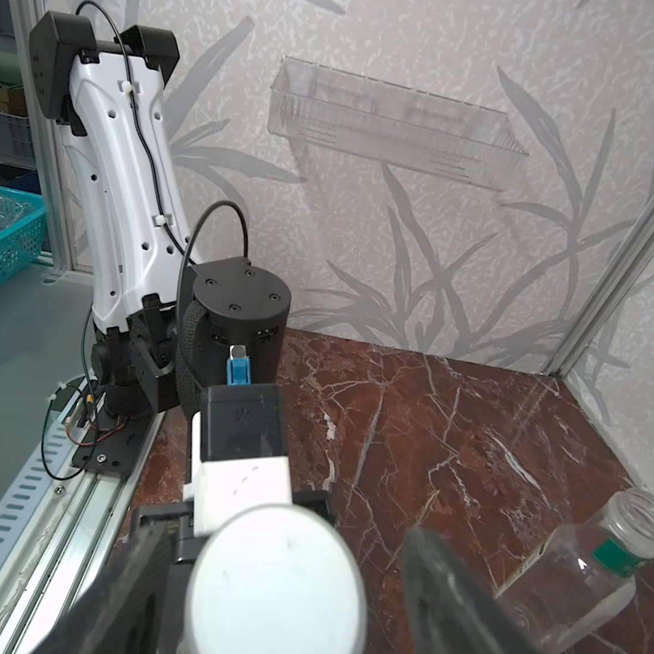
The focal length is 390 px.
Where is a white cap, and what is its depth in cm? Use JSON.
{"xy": [274, 593], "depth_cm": 8.5}
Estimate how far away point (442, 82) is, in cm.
59.0
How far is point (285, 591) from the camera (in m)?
0.085
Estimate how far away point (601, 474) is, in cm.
59.6
